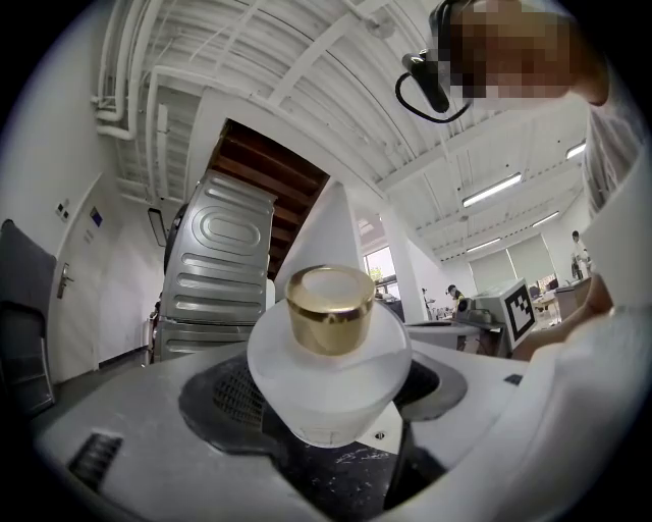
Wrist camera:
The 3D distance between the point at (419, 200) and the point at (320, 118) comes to 7.0 feet.
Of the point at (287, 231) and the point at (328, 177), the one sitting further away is the point at (287, 231).
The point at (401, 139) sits 4.6 feet from the camera.
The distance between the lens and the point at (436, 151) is 4.7 feet.
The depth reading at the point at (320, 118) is 4.0 feet.
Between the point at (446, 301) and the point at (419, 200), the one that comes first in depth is the point at (419, 200).
